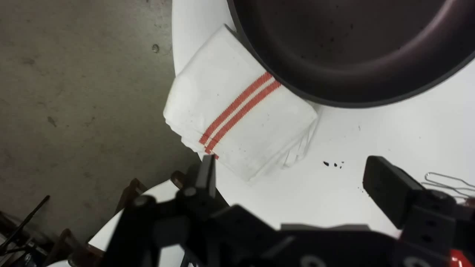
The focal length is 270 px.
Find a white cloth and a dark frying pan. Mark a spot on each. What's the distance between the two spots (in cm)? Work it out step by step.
White cloth: at (239, 119), depth ~ 37.5 cm
Dark frying pan: at (358, 53), depth ~ 36.2 cm
Gap across the image ~ 18.0 cm
Depth gap = 37.5 - 36.2 = 1.3 cm
Distance = sqrt(gap across the image**2 + depth gap**2) = sqrt(18.0**2 + 1.3**2) = 18.0 cm
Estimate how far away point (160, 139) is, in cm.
129.0
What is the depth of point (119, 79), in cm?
117.0
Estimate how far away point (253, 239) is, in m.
0.08
